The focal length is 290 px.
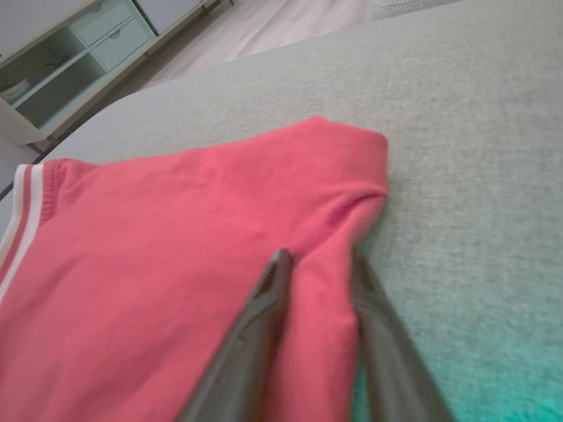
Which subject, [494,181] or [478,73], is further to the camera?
[478,73]

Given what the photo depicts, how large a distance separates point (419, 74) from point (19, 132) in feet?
6.957

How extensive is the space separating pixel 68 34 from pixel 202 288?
2.180 metres

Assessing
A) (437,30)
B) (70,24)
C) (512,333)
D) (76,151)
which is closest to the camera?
(512,333)

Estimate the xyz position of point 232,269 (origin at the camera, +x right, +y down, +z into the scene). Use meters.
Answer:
(-0.018, 0.022, 0.108)

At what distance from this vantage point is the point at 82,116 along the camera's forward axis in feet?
6.061

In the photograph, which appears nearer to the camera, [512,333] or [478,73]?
[512,333]

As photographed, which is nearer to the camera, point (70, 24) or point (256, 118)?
point (256, 118)

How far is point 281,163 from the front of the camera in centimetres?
12.9

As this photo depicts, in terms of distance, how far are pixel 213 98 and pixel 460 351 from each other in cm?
26.3

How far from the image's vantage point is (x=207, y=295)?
10.2cm

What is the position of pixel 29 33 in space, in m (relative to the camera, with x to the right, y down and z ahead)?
(-1.429, -1.009, 1.790)

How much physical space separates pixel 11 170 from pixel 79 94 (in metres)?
0.582

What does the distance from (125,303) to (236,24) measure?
2.433m

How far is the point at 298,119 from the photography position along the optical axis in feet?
0.581

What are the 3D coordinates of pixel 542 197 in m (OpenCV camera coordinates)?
(0.084, -0.005, 0.084)

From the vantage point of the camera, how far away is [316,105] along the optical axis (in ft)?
0.588

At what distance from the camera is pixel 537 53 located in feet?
0.418

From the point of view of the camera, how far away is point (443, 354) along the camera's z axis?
0.072 m

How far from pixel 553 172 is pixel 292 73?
19.1 centimetres

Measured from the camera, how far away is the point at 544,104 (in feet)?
0.345

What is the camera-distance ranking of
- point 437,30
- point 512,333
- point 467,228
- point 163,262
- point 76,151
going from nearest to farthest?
point 512,333, point 467,228, point 163,262, point 437,30, point 76,151

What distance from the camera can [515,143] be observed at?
10.0cm
